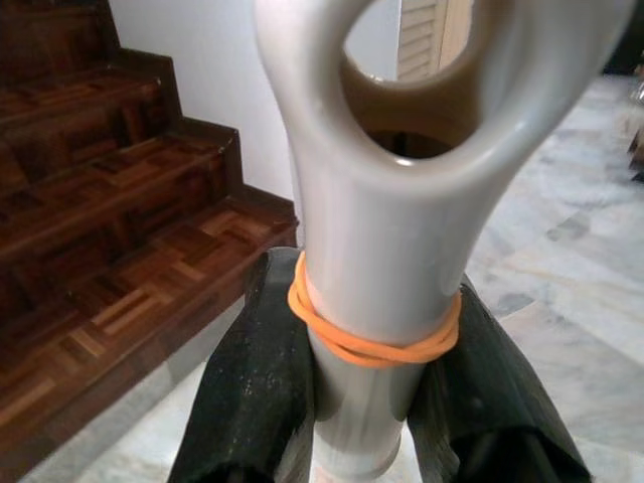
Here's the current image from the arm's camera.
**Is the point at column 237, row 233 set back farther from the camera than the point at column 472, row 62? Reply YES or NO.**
YES

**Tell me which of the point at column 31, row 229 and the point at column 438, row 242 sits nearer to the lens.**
It looks like the point at column 438, row 242 is nearer.

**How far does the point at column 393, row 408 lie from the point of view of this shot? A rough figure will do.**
Estimated at 3 inches.

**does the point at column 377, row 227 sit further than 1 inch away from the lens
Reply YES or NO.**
YES

